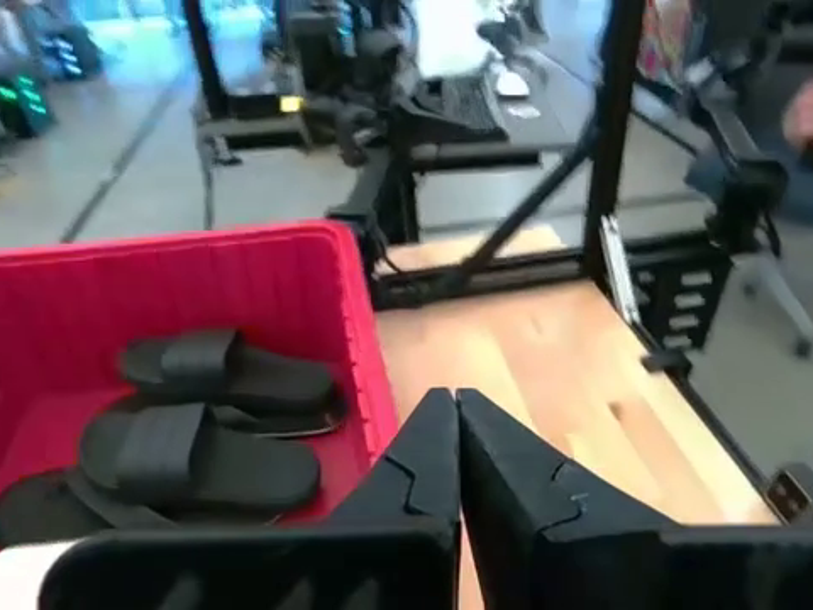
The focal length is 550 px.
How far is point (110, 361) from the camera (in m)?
0.664
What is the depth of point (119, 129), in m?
4.071
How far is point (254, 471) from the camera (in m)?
0.548
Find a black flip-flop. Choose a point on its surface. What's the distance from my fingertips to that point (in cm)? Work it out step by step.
Where the fingertips would meet: pixel (453, 406), depth ≈ 11.0 cm
Black flip-flop: pixel (197, 366), depth ≈ 59.2 cm
Ahead = object depth - fingertip depth = 59.2 - 11.0 = 48.2 cm
Right of the fingertips ≈ -23.2 cm
Down from the fingertips ≈ 4.2 cm
Straight-line distance = √(ahead² + right² + down²) = √(48.2² + (-23.2)² + 4.2²) = 53.7 cm
